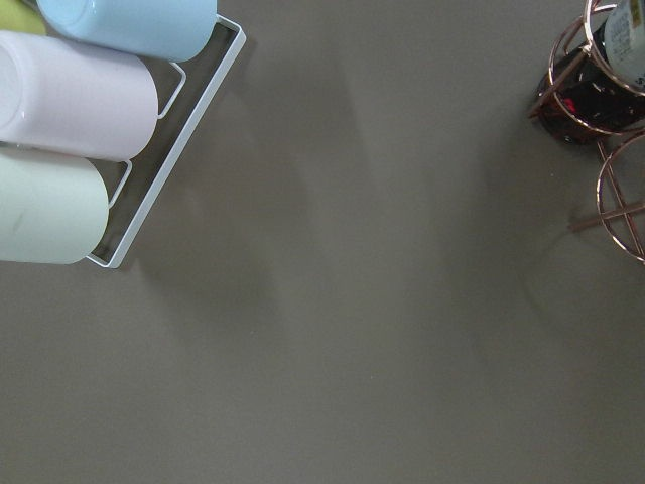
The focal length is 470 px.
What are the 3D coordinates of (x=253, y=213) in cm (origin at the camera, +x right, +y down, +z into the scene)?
(-5.7, -2.6, 38.5)

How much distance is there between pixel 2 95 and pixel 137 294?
0.191 m

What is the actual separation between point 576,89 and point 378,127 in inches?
5.64

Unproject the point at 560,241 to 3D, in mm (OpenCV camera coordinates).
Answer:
(177, -2, 348)

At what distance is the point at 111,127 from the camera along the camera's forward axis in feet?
0.941

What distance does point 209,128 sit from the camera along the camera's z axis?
398mm

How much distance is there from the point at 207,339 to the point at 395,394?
6.11 inches

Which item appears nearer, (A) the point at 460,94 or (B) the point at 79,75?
(B) the point at 79,75

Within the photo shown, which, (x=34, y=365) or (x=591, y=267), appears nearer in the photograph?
(x=591, y=267)

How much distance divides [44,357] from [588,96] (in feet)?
1.487

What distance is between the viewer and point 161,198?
39.8cm

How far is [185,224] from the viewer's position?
1.287 ft

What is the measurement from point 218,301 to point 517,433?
0.811ft

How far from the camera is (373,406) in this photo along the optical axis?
1.167ft

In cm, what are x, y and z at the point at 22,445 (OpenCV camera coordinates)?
(-25.4, 16.9, 39.3)

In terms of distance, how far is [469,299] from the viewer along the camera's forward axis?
1.160 ft

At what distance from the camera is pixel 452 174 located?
1.195 ft

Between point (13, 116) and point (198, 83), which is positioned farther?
point (198, 83)

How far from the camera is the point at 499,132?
1.188 feet

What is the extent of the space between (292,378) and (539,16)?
0.343 meters

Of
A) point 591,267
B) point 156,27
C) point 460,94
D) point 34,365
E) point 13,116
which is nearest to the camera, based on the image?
point 13,116

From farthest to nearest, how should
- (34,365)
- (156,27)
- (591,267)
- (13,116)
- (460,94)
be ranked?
(34,365), (460,94), (591,267), (156,27), (13,116)

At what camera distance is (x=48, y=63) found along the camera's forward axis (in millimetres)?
249
